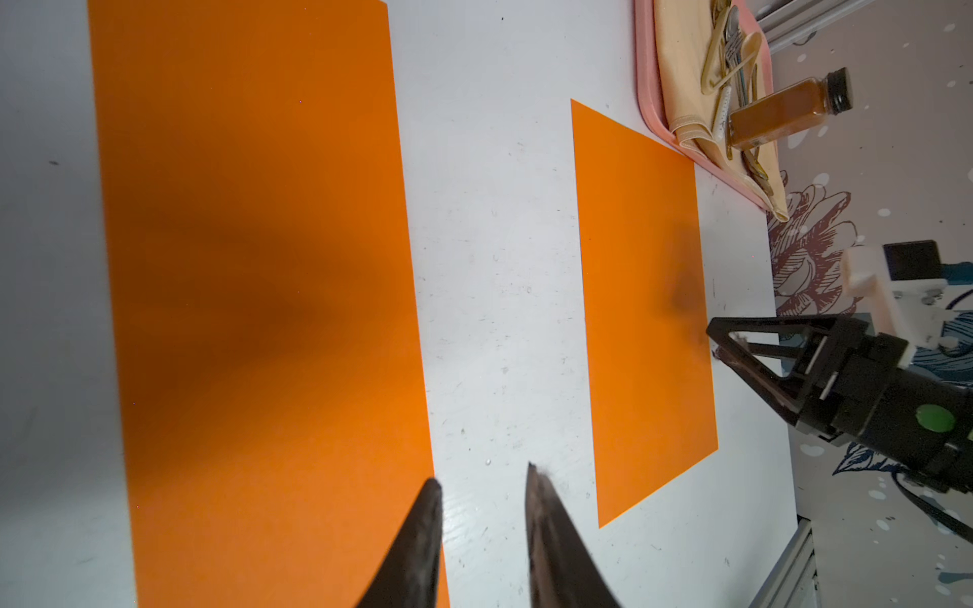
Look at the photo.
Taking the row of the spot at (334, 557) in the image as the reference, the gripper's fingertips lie above it.
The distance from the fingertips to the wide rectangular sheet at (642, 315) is 24.7 centimeters.
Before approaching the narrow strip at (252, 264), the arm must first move 9.1 centimeters left and 3.9 centimeters up.
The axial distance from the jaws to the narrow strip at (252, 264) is 6.3 centimeters.
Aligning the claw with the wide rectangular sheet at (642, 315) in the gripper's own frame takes 13.8 centimeters right and 6.0 centimeters down.
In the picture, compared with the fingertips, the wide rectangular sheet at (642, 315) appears higher.
